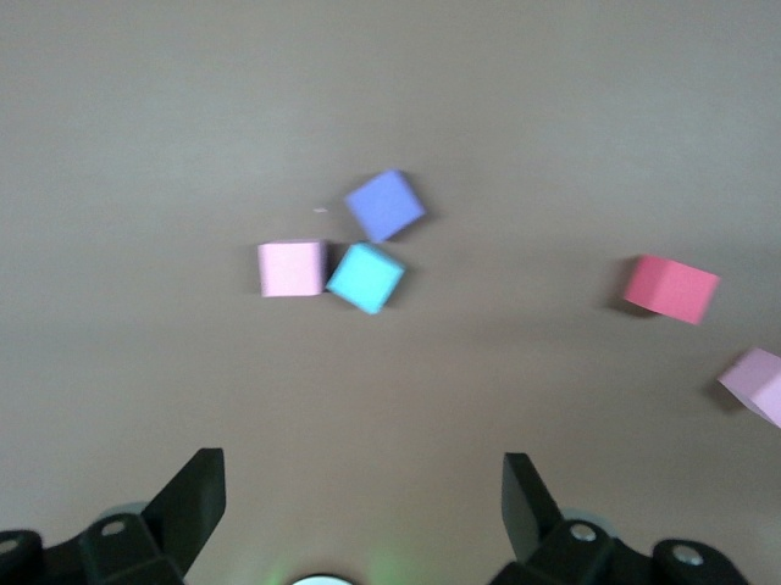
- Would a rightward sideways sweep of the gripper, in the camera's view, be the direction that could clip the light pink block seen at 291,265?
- No
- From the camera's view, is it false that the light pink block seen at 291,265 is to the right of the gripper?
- Yes
